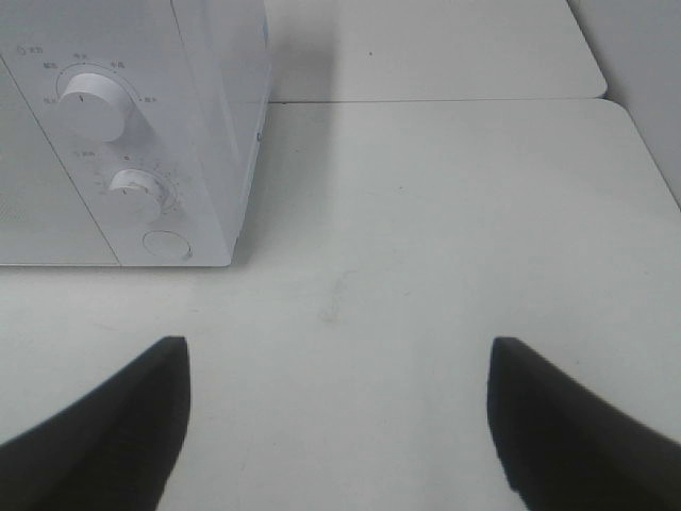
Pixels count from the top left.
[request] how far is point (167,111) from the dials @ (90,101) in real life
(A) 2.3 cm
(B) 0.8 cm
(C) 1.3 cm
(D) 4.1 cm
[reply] (D)
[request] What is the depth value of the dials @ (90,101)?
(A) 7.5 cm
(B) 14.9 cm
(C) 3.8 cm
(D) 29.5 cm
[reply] (D)
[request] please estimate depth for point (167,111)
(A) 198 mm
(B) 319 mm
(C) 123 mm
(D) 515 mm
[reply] (B)
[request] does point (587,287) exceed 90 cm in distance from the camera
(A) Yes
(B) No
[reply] (B)
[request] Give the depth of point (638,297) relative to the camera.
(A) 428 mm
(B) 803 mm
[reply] (A)
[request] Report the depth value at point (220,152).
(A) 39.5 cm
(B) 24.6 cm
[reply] (A)
